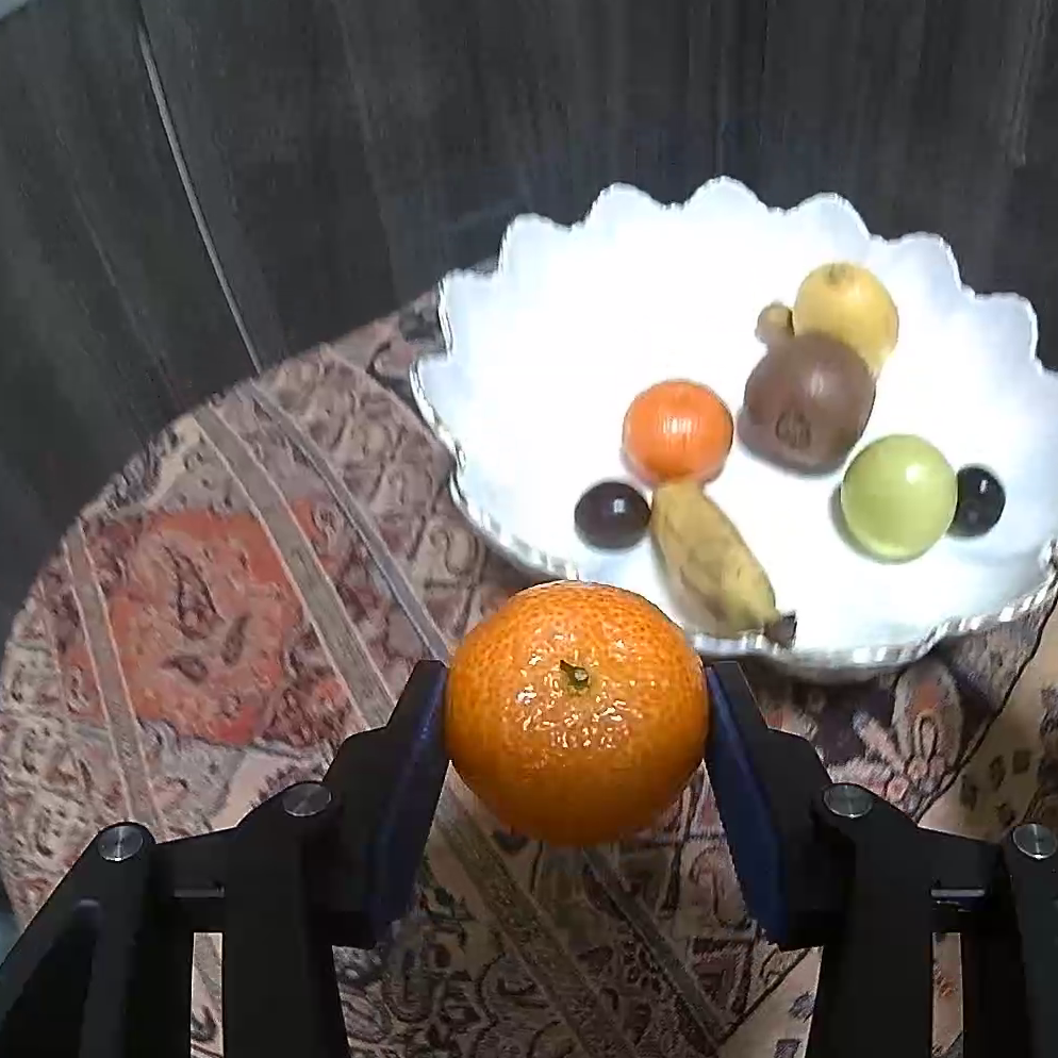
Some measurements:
Operator: Could you tell me the width of the orange at pixel (574, 692) (m)?
Robot: 0.043
Operator: Distance from the white scalloped bowl at pixel (627, 298) to the orange at pixel (574, 692) (m)?
Robot: 0.269
Operator: Tell me the distance from the camera to the banana at pixel (722, 587). Report lengths in m.
Robot: 0.186
Operator: distance camera the green apple
Report lengths in m.
Robot: 0.221
